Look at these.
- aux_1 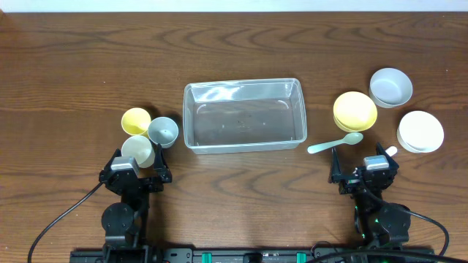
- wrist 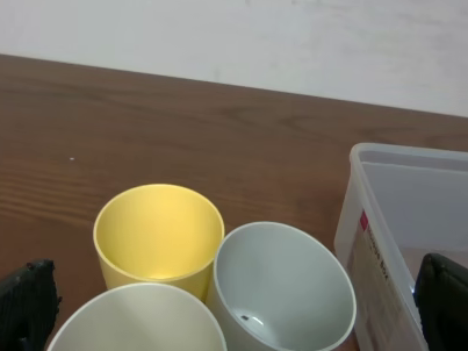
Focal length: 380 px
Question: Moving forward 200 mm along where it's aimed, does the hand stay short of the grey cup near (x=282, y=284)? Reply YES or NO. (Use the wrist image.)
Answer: NO

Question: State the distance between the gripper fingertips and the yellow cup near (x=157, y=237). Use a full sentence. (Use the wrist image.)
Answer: The yellow cup near (x=157, y=237) is located 180 mm from the end effector's fingertips.

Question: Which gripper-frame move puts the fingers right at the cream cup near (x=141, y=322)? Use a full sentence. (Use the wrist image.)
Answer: Expressed in the hand's own frame, the displacement to the cream cup near (x=141, y=322) is 44 mm to the left, 93 mm down and 60 mm forward.

